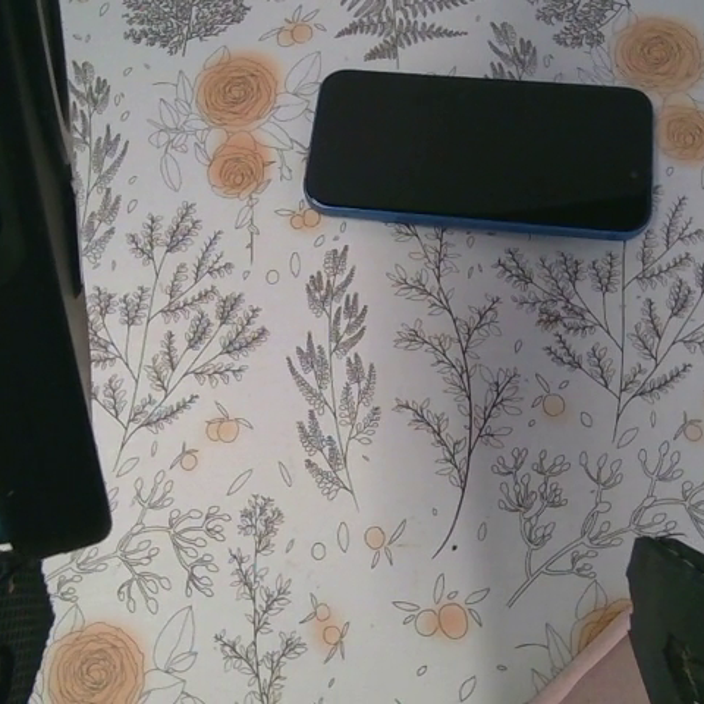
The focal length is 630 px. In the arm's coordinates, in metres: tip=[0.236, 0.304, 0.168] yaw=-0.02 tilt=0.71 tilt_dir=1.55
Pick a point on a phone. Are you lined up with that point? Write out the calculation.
Phone: pixel (442, 150)
Spot straight below the gripper: (350, 548)
Offset right in the image ~ 0.043 m
Offset up in the image ~ 0.167 m
Image right, in the arm's axes = (cos(yaw), sin(yaw)) = (cos(-0.02), sin(-0.02)) = (1.000, -0.020)
Image up, in the arm's axes = (-sin(yaw), cos(yaw)) = (0.020, 1.000)
Move = offset right * image right + offset up * image up = 0.043 * (1.000, -0.020) + 0.167 * (0.020, 1.000) = (0.046, 0.166) m
Goal = tip + move = (0.236, 0.304) + (0.046, 0.166) = (0.282, 0.470) m
Length of the move = sqrt(0.046**2 + 0.166**2) = 0.172 m
Lined up (within 0.02 m)? 0.172 >= 0.02, so no
